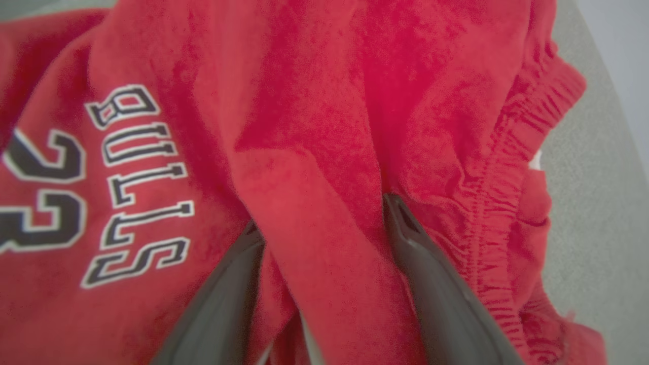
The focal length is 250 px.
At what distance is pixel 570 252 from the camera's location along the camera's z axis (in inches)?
4.10

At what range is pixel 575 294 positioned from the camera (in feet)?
0.344

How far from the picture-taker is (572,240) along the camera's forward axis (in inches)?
4.13

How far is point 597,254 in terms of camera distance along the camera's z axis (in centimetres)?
11.0

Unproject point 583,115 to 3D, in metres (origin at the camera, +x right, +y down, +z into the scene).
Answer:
(0.127, -0.037, 0.114)

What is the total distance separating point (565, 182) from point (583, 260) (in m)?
0.038

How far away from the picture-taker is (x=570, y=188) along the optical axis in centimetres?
10.6

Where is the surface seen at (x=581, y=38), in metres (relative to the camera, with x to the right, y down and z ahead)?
(0.134, -0.080, 0.119)

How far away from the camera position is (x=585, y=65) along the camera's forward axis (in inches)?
4.65

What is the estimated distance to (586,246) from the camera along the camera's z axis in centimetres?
10.8

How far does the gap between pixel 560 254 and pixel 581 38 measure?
0.374ft

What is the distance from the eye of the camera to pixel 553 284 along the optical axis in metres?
0.101

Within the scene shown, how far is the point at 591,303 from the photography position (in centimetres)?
10.8

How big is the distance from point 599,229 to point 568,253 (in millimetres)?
27

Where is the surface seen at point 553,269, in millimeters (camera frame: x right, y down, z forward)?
(98, 33, 101)
